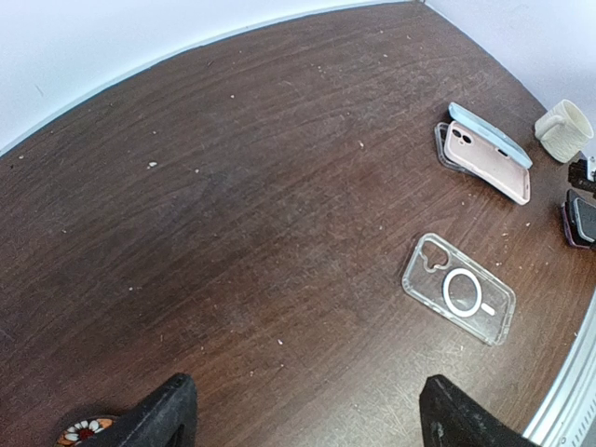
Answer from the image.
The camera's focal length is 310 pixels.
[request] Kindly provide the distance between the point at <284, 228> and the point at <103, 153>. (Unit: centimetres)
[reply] Approx. 24.1 cm
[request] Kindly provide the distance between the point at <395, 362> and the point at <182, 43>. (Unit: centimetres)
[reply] Approx. 52.6 cm
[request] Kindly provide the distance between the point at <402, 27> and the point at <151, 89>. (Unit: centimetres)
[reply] Approx. 49.9 cm
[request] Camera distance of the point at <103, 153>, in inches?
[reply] Approx. 12.5 in
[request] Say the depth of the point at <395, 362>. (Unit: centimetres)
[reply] Approx. 28.2 cm
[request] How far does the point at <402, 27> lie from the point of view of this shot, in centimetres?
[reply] Approx. 53.1 cm
